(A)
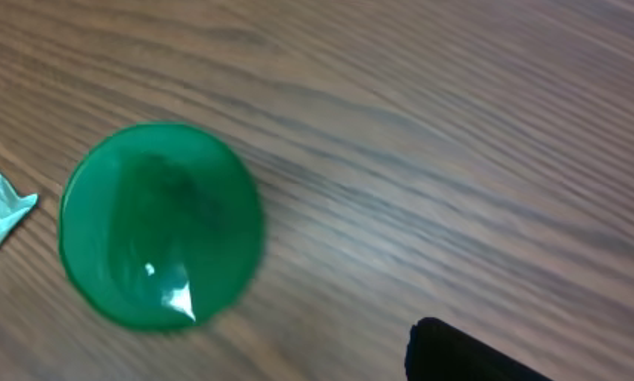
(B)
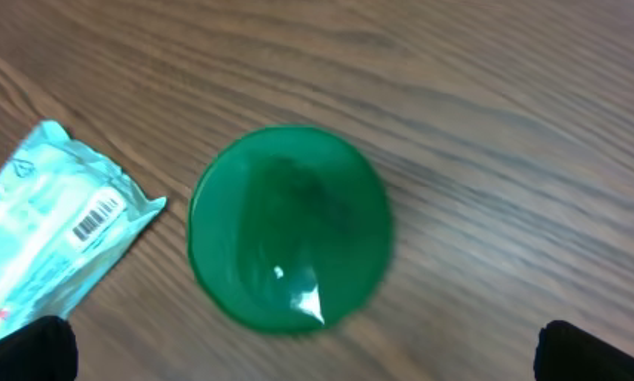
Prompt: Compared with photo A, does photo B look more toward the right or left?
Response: Left

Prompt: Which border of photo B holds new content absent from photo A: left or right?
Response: Left

